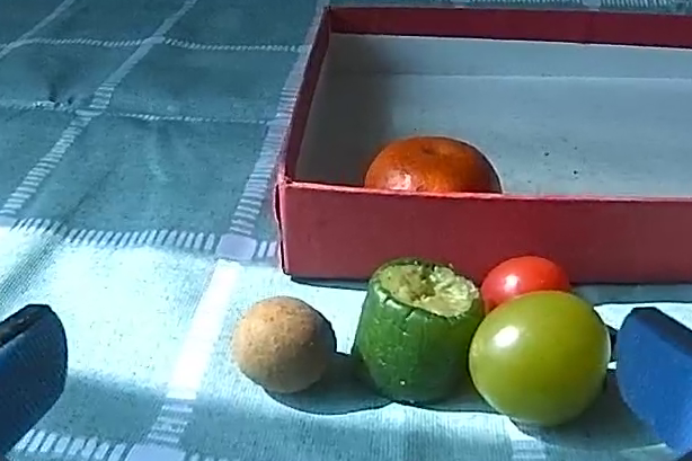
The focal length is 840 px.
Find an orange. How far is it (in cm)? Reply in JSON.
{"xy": [418, 162], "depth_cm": 26.6}
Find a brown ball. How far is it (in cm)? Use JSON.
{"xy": [281, 336], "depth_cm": 20.6}
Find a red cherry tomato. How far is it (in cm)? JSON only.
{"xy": [524, 275], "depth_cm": 22.7}
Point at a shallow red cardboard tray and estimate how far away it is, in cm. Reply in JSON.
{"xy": [637, 138], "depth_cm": 35.7}
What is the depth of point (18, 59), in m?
0.456
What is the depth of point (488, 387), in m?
0.198
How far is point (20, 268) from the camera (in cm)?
26.4
